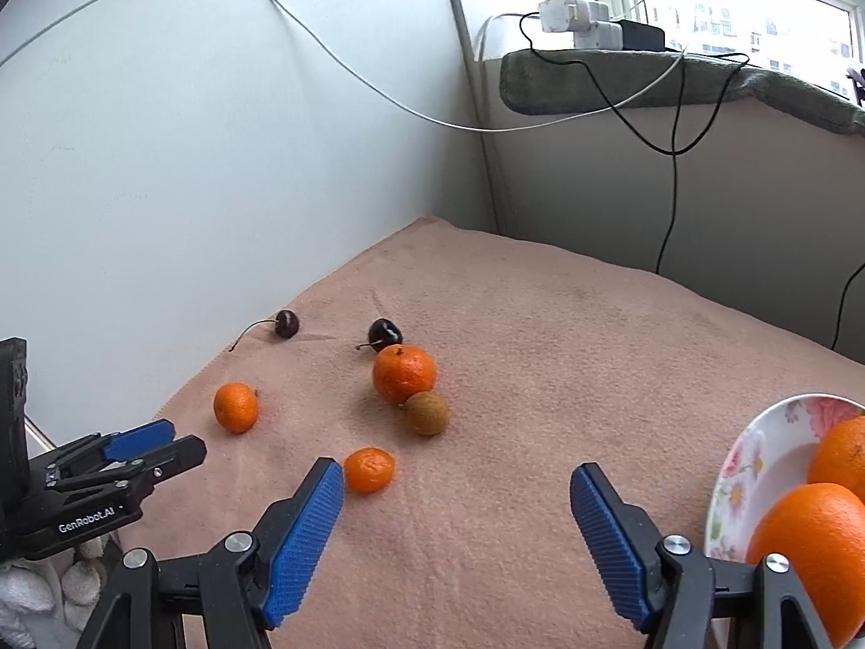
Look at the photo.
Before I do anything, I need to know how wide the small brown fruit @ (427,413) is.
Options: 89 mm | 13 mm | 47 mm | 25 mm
25 mm
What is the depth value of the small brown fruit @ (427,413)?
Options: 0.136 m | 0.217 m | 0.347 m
0.217 m
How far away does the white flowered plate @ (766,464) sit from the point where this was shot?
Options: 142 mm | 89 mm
142 mm
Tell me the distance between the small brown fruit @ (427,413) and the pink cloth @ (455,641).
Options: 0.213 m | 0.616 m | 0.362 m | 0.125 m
0.125 m
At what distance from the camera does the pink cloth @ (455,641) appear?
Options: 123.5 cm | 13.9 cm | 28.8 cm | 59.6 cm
13.9 cm
